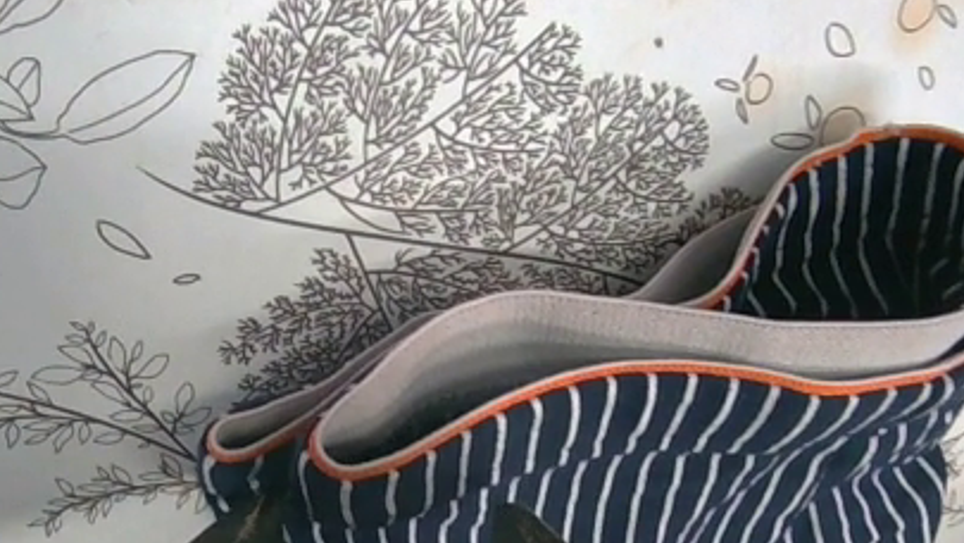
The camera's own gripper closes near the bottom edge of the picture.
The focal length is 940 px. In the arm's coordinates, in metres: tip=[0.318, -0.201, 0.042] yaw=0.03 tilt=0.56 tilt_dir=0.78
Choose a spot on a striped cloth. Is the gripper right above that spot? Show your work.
Striped cloth: at (758, 489)
Spot straight below the gripper: (384, 521)
Error right in the image ~ 0.083 m
Error up in the image ~ -0.019 m (as if seen from straight overhead; perspective puts the point's pixel above the landing spot)
Image right, in the arm's axes = (cos(yaw), sin(yaw)) = (cos(0.03), sin(0.03)) = (1.000, 0.030)
Image up, in the arm's axes = (-sin(yaw), cos(yaw)) = (-0.030, 1.000)
Move = error right * image right + error up * image up = 0.083 * (1.000, 0.030) + (-0.019) * (-0.030, 1.000) = (0.084, -0.017) m
New position = tip + move = (0.318, -0.201) + (0.084, -0.017) = (0.402, -0.218) m
Length of the move = sqrt(0.084**2 + (-0.017)**2) = 0.086 m
Lined up (within 0.02 m)? 0.086 >= 0.02, so no
